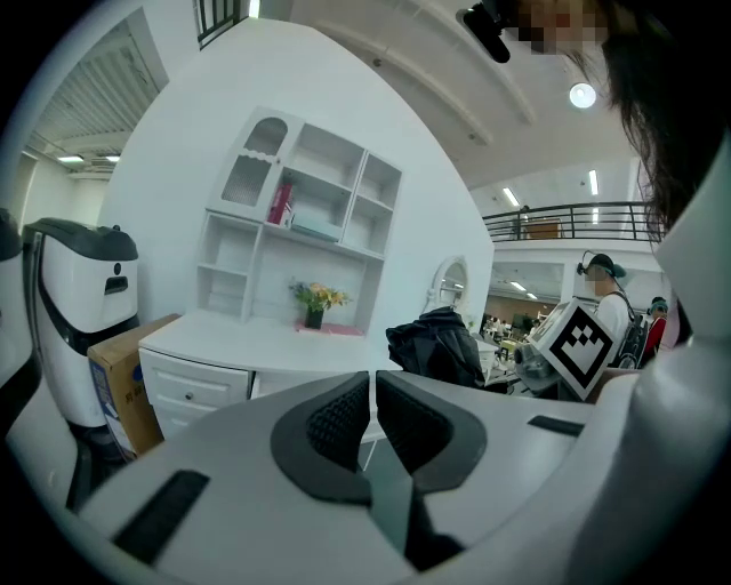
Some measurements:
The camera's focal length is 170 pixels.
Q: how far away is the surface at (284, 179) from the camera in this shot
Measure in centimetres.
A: 80.9cm
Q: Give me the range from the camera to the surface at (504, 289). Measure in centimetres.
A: 649.5cm
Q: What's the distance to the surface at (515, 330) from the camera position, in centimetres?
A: 626.0cm
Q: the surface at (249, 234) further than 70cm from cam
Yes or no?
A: yes
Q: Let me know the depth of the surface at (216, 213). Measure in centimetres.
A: 61.0cm
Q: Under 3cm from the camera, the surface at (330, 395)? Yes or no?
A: no
